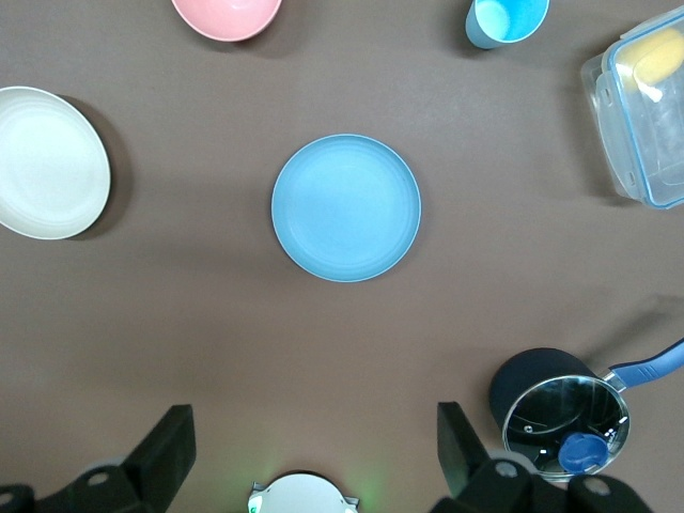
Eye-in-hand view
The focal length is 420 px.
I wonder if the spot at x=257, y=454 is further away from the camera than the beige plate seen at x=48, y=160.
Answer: Yes
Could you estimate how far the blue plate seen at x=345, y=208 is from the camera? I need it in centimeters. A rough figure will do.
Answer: Approx. 57 centimeters
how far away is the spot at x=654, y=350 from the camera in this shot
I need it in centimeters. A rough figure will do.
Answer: Approx. 61 centimeters
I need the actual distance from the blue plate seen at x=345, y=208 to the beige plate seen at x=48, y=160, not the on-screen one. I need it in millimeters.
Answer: Approx. 411 millimeters
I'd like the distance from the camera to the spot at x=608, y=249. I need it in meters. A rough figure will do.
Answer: Approx. 0.58 meters
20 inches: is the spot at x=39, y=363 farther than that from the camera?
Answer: Yes
